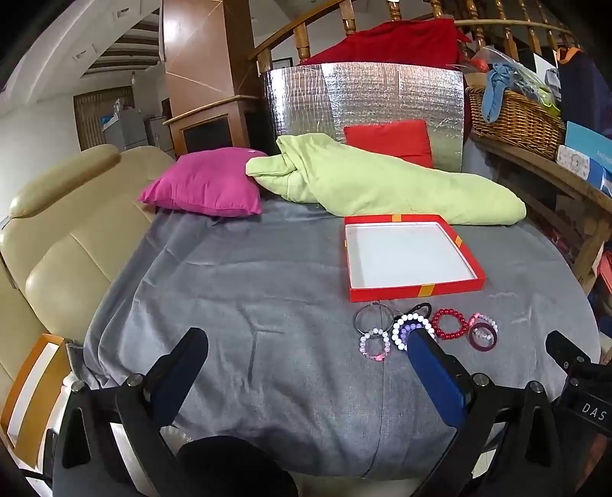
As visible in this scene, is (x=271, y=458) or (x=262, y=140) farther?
(x=262, y=140)

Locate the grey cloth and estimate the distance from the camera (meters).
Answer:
(236, 275), 0.497 meters

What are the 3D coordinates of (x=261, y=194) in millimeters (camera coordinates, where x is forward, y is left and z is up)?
(743, 147, 225)

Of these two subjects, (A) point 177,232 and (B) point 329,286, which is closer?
(B) point 329,286

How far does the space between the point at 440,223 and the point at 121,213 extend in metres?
0.95

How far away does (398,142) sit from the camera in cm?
94.4

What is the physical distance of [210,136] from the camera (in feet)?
3.12

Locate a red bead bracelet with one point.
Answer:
(451, 325)

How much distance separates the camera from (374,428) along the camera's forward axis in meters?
0.23

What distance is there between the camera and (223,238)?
65.7 centimetres

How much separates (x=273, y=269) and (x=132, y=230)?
48.8cm

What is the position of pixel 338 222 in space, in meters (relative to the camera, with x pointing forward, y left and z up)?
(0.640, -0.090, 0.112)

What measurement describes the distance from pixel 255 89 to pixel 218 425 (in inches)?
52.36

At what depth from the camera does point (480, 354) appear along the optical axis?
26.3cm

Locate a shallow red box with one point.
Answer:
(416, 292)

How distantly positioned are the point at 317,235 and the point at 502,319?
0.47 meters

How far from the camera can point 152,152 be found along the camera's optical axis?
875 mm

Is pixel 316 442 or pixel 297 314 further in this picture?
pixel 297 314

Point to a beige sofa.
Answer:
(57, 237)

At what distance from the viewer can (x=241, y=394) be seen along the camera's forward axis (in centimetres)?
28.9

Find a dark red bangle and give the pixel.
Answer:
[483, 337]

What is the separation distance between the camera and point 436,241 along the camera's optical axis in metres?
0.50
